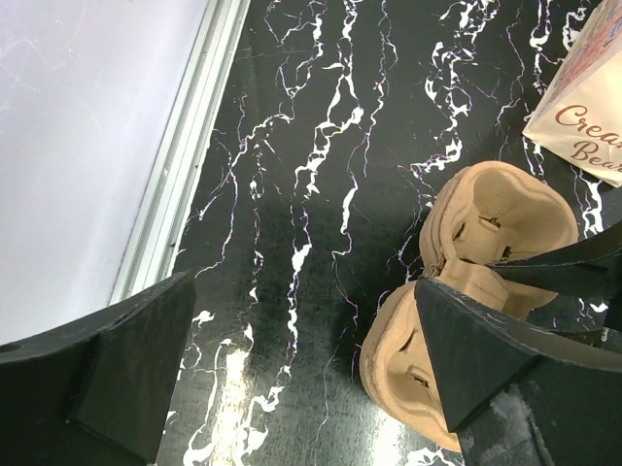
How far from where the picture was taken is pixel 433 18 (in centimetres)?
43.4

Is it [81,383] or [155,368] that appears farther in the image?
[155,368]

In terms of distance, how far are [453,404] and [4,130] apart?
0.27 meters

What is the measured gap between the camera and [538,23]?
44.1 cm

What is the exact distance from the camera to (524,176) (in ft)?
0.97

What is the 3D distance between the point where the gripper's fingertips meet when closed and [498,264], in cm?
19.0

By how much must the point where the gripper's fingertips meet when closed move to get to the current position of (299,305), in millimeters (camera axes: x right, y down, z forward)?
(-9, 42, 190)

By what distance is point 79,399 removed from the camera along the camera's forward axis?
0.239ft

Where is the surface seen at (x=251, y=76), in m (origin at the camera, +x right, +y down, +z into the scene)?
(-0.065, -0.170, 0.400)

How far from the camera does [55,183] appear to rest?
26.7 centimetres

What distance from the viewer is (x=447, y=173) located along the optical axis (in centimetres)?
38.2

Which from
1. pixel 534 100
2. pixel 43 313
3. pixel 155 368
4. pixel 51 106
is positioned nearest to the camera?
pixel 155 368

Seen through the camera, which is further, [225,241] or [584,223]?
[584,223]

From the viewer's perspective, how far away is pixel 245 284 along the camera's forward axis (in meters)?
0.34

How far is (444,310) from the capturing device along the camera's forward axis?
122 millimetres

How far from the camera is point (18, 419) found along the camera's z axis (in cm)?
5.9

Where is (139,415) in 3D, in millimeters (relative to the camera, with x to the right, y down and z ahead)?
(-46, 48, 100)

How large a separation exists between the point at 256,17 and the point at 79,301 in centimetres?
34.5

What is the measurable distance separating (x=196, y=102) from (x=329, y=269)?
0.22 metres

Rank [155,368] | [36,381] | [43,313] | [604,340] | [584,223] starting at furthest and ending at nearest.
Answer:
1. [584,223]
2. [43,313]
3. [604,340]
4. [155,368]
5. [36,381]

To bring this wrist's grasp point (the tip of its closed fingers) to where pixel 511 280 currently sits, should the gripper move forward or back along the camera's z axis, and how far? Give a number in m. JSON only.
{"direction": "forward", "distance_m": 0.124}

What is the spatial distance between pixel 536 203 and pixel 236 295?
26.2cm

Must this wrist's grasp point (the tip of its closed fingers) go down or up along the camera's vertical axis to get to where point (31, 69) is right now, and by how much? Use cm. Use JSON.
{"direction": "up", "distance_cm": 12.0}

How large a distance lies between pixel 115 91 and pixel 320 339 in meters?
0.27

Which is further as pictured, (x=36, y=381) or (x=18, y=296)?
(x=18, y=296)

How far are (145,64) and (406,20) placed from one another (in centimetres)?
29.0

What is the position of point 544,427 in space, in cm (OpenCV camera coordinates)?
(4.4, 3.6, 7.1)
